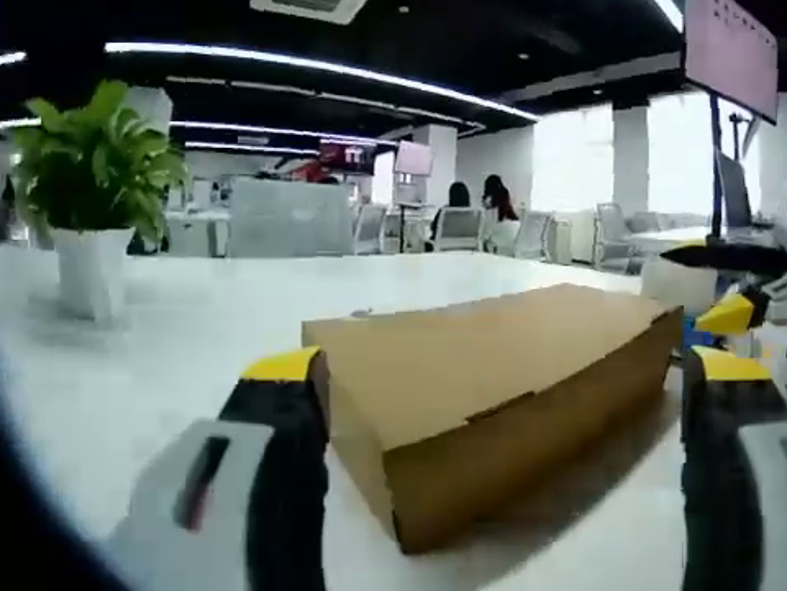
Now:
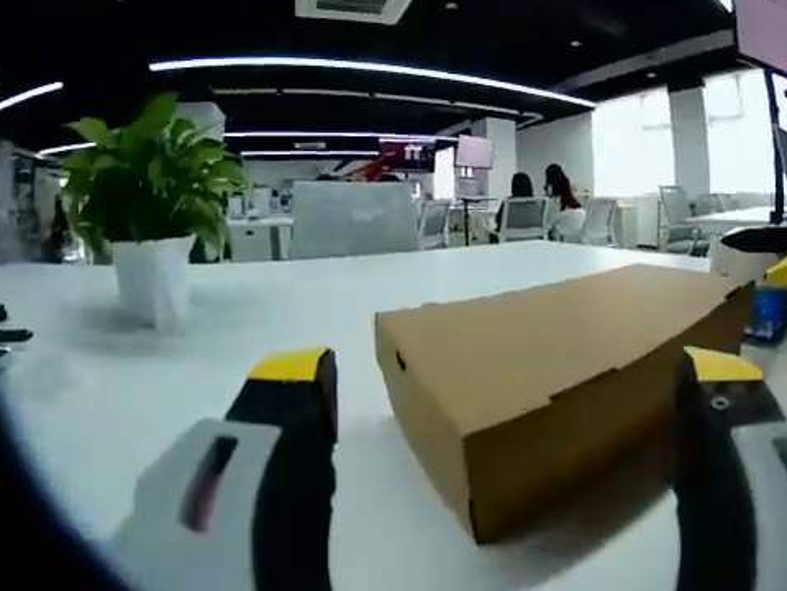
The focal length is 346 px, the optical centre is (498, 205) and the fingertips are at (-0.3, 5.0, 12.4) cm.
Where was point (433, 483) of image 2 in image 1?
[362, 493]
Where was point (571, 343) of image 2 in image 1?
[498, 362]
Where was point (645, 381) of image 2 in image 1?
[565, 405]
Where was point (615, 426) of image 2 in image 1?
[533, 448]
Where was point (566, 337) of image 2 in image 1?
[494, 355]
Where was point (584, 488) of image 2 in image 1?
[505, 505]
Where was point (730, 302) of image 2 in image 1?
[656, 328]
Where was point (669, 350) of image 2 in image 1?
[591, 374]
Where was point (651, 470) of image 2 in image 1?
[572, 488]
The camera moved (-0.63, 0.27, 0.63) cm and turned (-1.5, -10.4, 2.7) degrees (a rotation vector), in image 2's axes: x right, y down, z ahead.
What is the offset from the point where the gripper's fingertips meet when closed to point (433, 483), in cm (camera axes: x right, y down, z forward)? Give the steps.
In image 1: (362, 493)
Lens distortion: too large to triangulate
Depth ≈ 15.6 cm
Right of the camera ≈ -3.9 cm
Down from the camera ≈ 16.9 cm
Offset = (right, down, depth) - fingertips = (-3.9, 16.9, 15.6) - (-0.3, 5.0, 12.4) = (-3.6, 11.9, 3.2) cm
Would closing now pinch that exact spot? no
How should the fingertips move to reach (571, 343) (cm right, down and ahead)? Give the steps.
In image 1: (498, 362)
Lens distortion: small
Without the rotation = (498, 362) rotated by (1.5, 10.4, -2.7) degrees = (568, 352)
Disparity in y = 352 - 343 = 9 px, too small to triangulate
Depth ≈ 17.9 cm
Right of the camera ≈ 4.1 cm
Down from the camera ≈ 7.7 cm
Offset = (right, down, depth) - fingertips = (4.1, 7.7, 17.9) - (-0.3, 5.0, 12.4) = (4.4, 2.7, 5.5) cm
Would closing now pinch that exact spot? no
